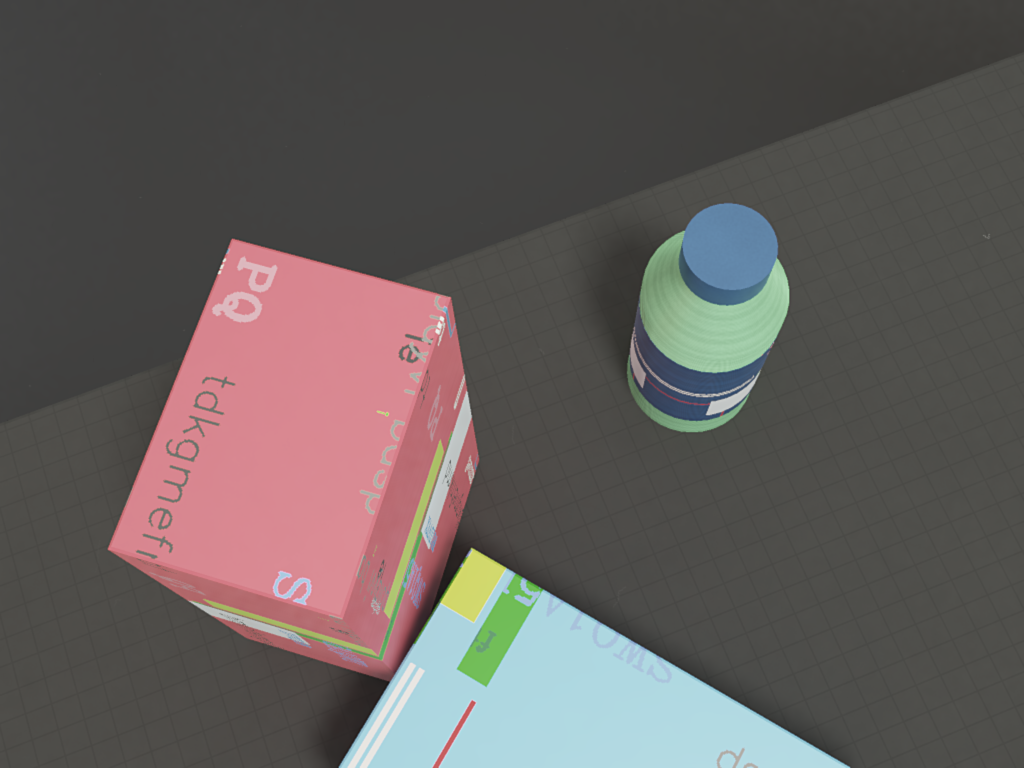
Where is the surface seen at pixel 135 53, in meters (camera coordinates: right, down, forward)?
(-0.397, -0.349, 1.371)

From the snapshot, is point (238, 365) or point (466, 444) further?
point (466, 444)

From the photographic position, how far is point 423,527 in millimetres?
420

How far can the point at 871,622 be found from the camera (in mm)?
491

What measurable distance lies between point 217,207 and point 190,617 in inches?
34.39

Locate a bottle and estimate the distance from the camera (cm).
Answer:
[707,319], 42.6 cm

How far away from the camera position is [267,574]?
0.332 metres

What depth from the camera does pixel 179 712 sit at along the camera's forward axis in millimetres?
486

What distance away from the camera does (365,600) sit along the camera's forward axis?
353 mm

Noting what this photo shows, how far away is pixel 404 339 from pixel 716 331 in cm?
12.3

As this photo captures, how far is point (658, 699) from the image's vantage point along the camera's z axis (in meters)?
0.424

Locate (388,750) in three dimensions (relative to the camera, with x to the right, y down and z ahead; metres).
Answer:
(-0.040, 0.119, 0.420)

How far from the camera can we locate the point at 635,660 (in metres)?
0.428

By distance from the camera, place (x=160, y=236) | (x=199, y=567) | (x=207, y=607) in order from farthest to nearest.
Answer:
1. (x=160, y=236)
2. (x=207, y=607)
3. (x=199, y=567)

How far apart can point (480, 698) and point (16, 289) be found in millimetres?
1005

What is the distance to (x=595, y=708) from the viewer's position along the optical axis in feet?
1.388

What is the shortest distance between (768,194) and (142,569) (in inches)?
12.31

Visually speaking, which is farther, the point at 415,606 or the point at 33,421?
the point at 33,421
